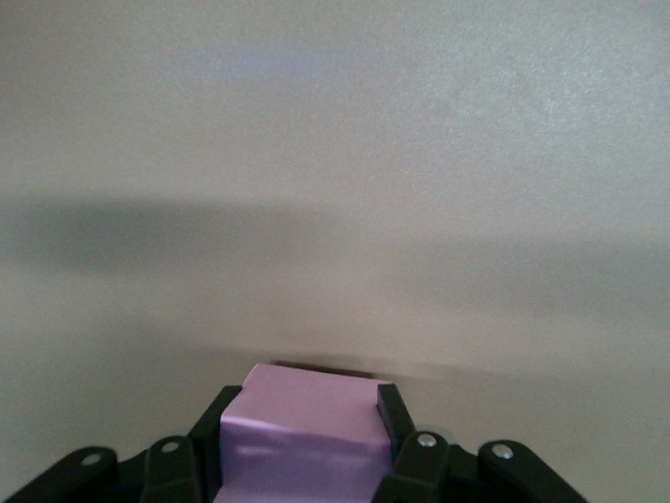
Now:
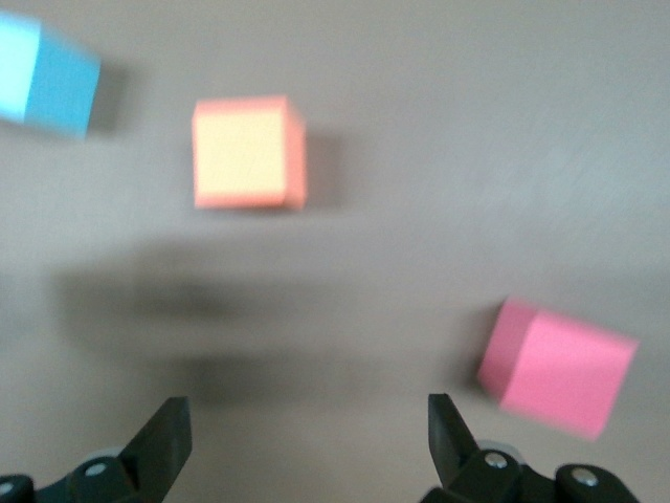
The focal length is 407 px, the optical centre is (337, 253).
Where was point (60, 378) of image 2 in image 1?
out of view
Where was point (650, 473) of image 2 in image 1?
out of view
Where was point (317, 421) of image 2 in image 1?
[416, 47]
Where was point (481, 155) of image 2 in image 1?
out of view
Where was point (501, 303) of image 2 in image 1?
out of view
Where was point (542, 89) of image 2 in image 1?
out of view
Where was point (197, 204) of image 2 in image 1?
out of view
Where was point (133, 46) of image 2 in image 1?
out of view
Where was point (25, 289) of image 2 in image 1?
out of view
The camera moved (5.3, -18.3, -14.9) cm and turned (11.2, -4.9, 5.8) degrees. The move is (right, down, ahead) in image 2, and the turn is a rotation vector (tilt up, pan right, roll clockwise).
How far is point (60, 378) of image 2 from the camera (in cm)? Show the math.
In image 1: out of view, so can't triangulate
Estimated depth ≈ 33.8 cm
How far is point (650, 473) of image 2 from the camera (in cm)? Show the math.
In image 1: out of view, so can't triangulate
Estimated depth ≈ 29.1 cm
